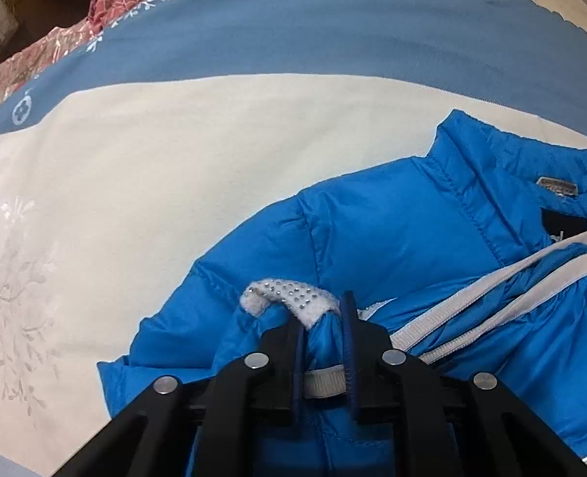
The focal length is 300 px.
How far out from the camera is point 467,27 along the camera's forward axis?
19.6cm

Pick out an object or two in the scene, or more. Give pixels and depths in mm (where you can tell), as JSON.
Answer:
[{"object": "bright blue puffer jacket", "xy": [419, 235], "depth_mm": 122}, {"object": "pink patterned quilt", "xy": [5, 69]}, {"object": "white studded cuff", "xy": [293, 297], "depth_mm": 111}, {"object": "bed cover", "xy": [176, 166], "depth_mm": 158}, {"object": "wide blue band", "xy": [322, 20]}]

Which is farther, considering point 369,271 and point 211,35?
point 211,35

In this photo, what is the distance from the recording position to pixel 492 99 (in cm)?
17.2

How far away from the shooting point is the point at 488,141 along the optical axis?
136mm

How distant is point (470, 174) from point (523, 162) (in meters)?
0.049

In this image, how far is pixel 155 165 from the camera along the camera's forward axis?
15.9 centimetres

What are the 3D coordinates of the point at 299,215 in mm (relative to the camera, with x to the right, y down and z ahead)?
(3, -10, 129)

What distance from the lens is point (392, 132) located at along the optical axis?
0.531 feet

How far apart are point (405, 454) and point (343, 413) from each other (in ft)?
0.178

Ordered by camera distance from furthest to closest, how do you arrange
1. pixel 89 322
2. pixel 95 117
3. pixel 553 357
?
pixel 95 117 > pixel 89 322 > pixel 553 357

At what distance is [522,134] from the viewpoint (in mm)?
164

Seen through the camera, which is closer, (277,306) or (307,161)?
(277,306)

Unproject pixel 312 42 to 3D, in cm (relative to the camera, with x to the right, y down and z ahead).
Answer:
(1.1, -14.3, 18.4)

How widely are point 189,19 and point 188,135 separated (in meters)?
0.135

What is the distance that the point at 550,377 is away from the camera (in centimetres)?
8.8

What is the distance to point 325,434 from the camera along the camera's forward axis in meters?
0.093

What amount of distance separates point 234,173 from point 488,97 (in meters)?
0.193
